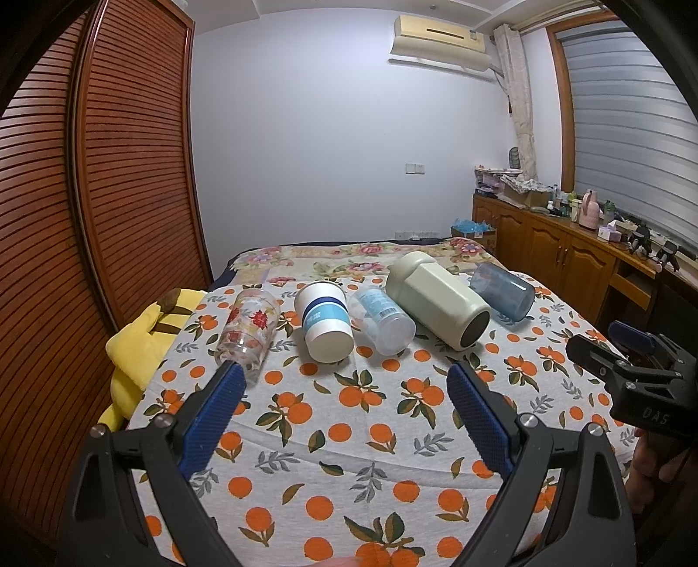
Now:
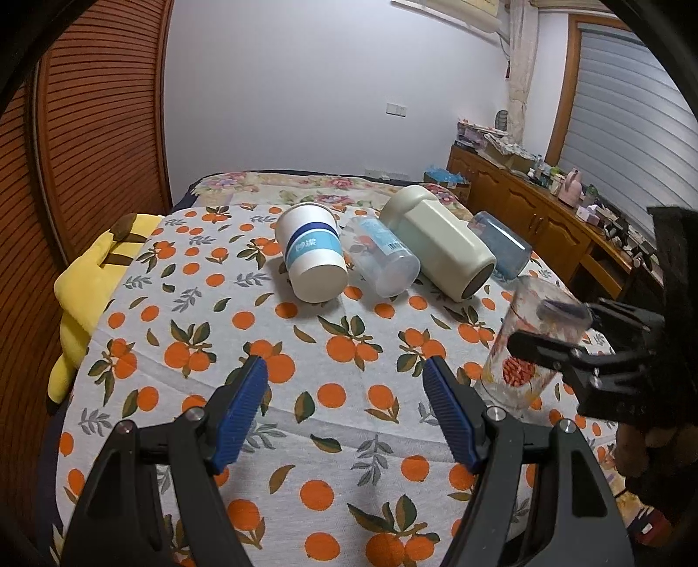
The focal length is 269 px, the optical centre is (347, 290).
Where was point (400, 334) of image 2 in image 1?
[403, 383]
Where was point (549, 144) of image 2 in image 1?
[562, 170]
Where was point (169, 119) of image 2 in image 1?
[202, 196]
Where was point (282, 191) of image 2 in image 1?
[315, 263]
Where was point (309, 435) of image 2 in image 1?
[318, 462]
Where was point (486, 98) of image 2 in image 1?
[496, 138]
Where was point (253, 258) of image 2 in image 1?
[283, 328]
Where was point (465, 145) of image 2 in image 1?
[485, 191]
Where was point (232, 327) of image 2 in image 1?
[264, 383]
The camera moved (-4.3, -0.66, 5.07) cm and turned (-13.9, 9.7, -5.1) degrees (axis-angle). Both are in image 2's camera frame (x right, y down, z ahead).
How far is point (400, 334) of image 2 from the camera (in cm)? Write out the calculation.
Same point in image 1: (403, 383)
Lens distortion: small
Without the rotation = (403, 383) rotated by (13.9, -9.7, 5.1) degrees = (350, 316)
Parallax in x = 350 - 400 = -50 px
Pixels from centre = 350 - 347 = 3 px
Depth = (focal length × move right - pixels from centre × move ahead) / parallax = (269 × (-4.3) - 3 × 5.07) / (-50) = (-1156.7 - 15.21) / (-50) = -1171.91 / (-50) = 23.4 cm
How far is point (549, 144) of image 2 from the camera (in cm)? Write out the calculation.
Same point in image 1: (562, 170)
Lens distortion: too large to triangulate
Depth by eye ≈ 137.1 cm
